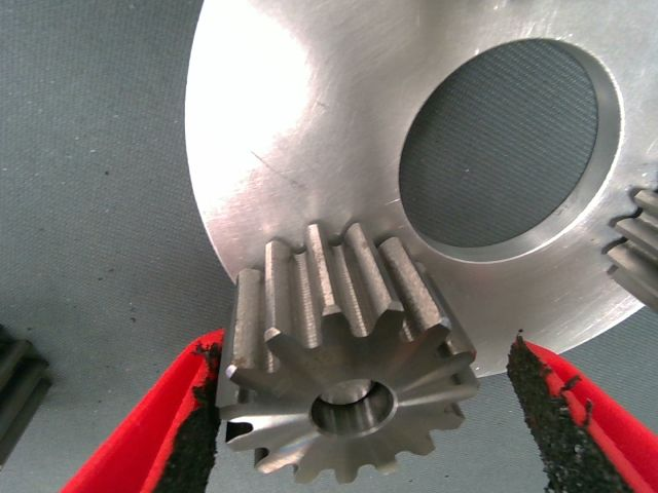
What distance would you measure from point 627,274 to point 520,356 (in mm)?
36

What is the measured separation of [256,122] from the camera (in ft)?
0.260

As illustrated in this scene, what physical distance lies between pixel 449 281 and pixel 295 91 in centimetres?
6.2

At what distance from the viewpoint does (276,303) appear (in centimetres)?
7.4

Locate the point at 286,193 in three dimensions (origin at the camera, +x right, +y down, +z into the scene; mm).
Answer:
(-11, -13, 87)

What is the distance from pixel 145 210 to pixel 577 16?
0.099 m

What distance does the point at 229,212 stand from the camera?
8.8 centimetres

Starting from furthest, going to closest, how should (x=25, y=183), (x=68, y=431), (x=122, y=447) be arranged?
(x=68, y=431) → (x=25, y=183) → (x=122, y=447)

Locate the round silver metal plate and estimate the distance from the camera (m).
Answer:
(309,155), 0.084 m

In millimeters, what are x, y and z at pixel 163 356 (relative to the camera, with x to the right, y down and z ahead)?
(-50, 31, 116)

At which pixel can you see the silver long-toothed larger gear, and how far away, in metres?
(345, 385), 0.081 metres

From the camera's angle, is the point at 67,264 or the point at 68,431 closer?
the point at 67,264

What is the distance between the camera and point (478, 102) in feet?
0.296

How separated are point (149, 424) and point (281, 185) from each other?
0.169 ft

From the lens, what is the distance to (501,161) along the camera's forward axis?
9.8 cm

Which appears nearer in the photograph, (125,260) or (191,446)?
(191,446)

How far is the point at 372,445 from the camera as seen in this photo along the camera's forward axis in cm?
8.3

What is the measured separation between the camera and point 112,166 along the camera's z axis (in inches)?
3.41

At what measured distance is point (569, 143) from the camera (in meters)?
0.098
